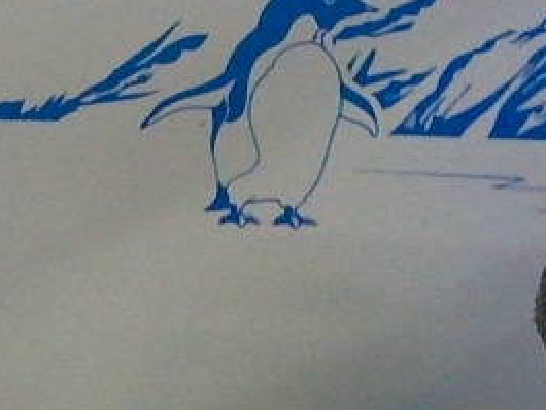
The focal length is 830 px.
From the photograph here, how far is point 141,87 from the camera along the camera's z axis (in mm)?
303

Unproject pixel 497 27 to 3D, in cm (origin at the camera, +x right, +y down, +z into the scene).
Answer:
(7.9, -6.4, 30.4)

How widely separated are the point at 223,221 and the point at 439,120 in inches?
3.66

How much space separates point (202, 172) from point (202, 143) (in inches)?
0.52

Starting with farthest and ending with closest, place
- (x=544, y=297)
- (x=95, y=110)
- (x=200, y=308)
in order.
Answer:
(x=200, y=308) → (x=95, y=110) → (x=544, y=297)

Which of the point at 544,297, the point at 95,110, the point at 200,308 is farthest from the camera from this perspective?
the point at 200,308

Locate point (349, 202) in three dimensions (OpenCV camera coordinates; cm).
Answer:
(3.0, -0.1, 34.2)

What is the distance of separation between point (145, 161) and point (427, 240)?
0.12 meters

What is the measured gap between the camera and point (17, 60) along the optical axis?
292 millimetres

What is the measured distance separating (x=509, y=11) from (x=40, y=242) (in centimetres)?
20.2

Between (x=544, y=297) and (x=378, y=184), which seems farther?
(x=378, y=184)

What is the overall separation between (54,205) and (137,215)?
0.111 feet

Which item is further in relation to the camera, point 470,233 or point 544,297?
point 470,233

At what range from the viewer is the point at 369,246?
0.36m

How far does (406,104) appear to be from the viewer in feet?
1.04

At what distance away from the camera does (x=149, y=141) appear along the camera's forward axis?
0.32m

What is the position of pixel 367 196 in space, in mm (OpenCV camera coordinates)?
(37, -4, 341)

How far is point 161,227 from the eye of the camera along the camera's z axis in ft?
1.11

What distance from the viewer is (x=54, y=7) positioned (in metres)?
0.28

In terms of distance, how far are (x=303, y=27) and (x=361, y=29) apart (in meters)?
0.02

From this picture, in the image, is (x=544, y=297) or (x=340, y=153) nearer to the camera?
(x=544, y=297)

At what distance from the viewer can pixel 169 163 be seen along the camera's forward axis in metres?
0.32

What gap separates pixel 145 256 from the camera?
34.7cm
